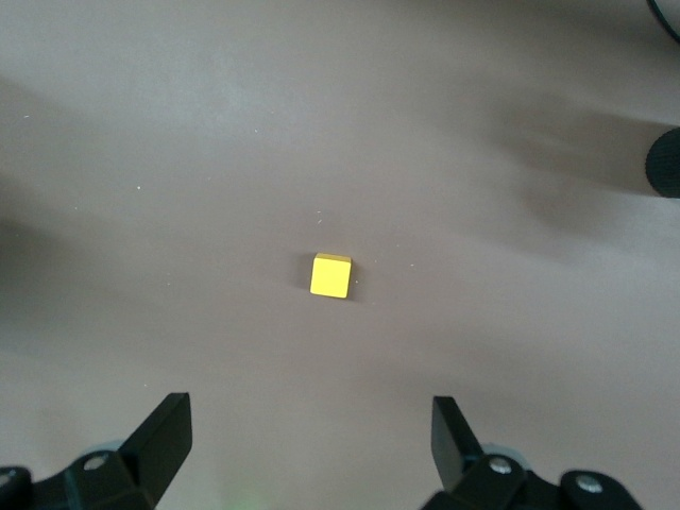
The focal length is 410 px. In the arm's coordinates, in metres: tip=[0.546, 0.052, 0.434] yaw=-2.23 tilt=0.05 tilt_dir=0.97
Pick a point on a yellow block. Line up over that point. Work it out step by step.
Yellow block: pixel (332, 270)
Going straight down, the gripper lands at: (347, 266)
Error right in the image ≈ -0.021 m
Error up in the image ≈ -0.005 m
Image right, in the arm's axes = (cos(yaw), sin(yaw)) = (cos(-2.23), sin(-2.23)) = (-0.612, -0.790)
Image up, in the arm's axes = (-sin(yaw), cos(yaw)) = (0.790, -0.612)
Move = error right · image right + error up · image up = -0.021 · (-0.612, -0.790) + (-0.005) · (0.790, -0.612) = (0.009, 0.020) m
New position = tip + move = (0.546, 0.052) + (0.009, 0.020) = (0.555, 0.072) m
Distance to move = √(0.009² + 0.020²) = 0.022 m
Lined up before the move (within 0.02 m)? 0.022 ≥ 0.02, so no
